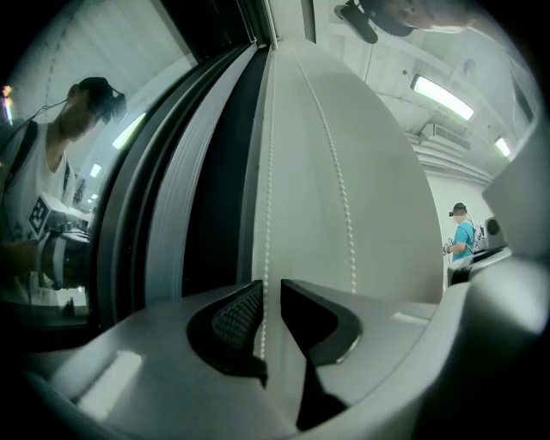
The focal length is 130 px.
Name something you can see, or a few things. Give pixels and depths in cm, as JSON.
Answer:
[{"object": "plain wall", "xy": [378, 172], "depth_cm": 13.3}]

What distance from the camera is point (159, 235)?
7.6cm

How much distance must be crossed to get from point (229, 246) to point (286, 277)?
0.209ft

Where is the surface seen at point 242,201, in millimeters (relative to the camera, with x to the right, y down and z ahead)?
(-25, -14, 104)

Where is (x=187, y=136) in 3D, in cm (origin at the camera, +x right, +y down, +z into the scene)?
(-7.0, -6.8, 8.4)

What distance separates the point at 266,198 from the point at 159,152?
4.26 inches

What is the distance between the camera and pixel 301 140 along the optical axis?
149 millimetres

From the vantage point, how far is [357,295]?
110 mm

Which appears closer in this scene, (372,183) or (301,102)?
(372,183)

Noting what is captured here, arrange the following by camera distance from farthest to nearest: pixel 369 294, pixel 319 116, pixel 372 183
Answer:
pixel 319 116 → pixel 372 183 → pixel 369 294

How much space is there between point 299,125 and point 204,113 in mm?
120

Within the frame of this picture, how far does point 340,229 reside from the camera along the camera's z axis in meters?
0.12

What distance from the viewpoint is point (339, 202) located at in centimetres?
13.0

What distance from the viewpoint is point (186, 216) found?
0.288 feet

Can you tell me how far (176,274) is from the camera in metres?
0.09

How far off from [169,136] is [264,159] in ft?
0.33

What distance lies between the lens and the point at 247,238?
12.0 centimetres

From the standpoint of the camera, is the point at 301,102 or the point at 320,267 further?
the point at 301,102
